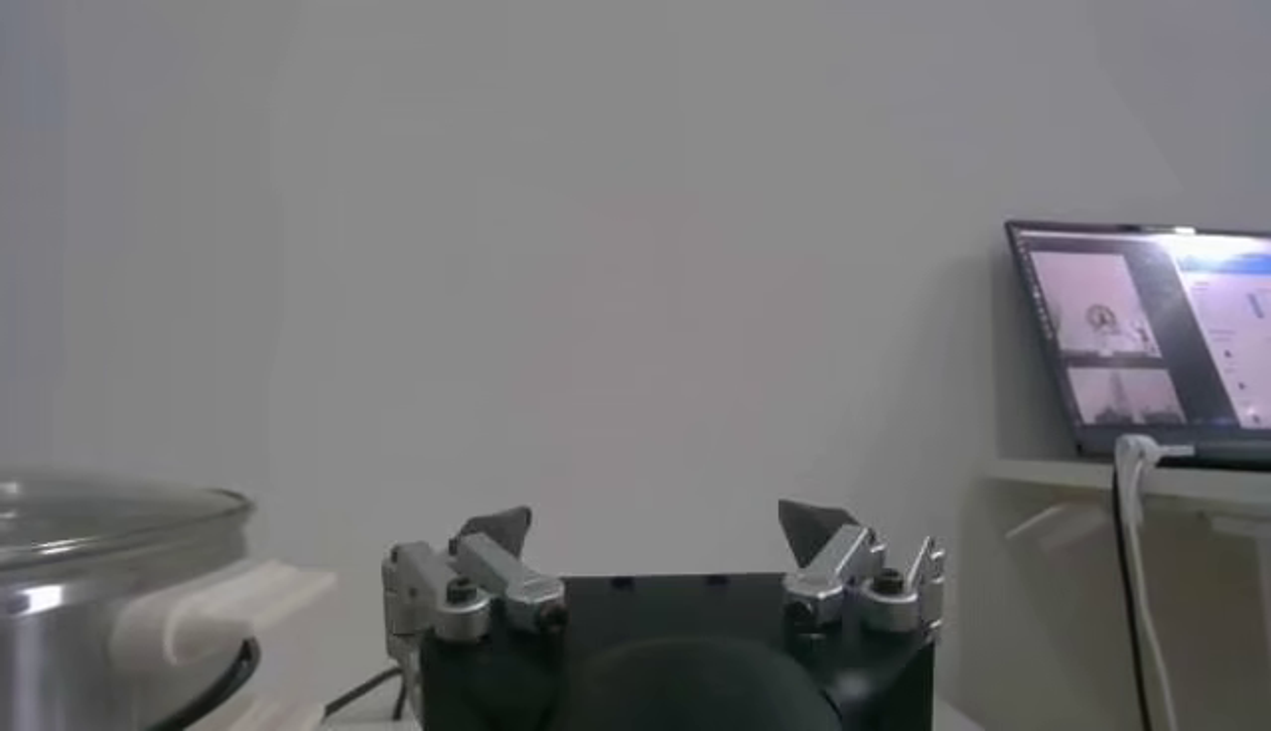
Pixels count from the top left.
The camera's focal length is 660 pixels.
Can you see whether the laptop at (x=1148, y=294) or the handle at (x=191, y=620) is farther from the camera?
the laptop
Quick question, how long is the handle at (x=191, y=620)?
85 millimeters
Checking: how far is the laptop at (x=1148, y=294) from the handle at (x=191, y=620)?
816 millimeters
